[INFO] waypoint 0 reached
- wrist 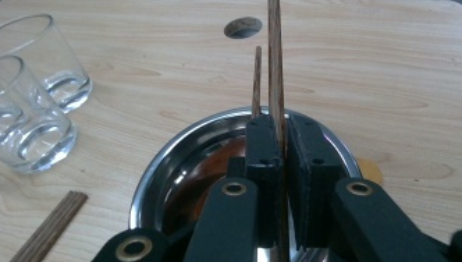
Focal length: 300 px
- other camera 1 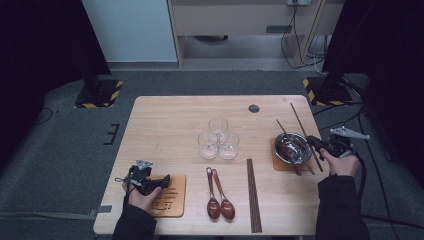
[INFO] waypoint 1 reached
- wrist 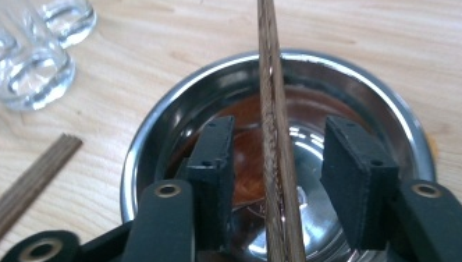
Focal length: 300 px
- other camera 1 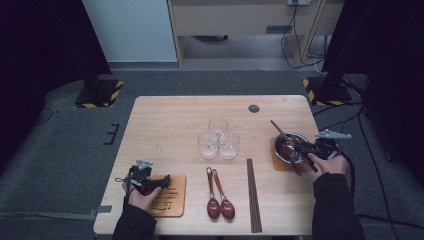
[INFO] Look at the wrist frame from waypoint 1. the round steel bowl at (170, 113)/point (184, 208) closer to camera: Point (184, 208).
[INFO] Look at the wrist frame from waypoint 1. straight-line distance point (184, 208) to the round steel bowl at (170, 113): 104 mm.
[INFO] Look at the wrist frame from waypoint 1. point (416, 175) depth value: 116 mm.
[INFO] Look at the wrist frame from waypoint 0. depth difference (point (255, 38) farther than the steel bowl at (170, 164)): 152 mm.
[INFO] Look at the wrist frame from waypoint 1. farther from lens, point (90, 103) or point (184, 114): Point (90, 103).
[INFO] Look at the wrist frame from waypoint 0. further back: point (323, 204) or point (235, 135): Point (235, 135).
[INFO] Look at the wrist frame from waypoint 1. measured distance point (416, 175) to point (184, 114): 117 mm.
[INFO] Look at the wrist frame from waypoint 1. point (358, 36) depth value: 233 mm.
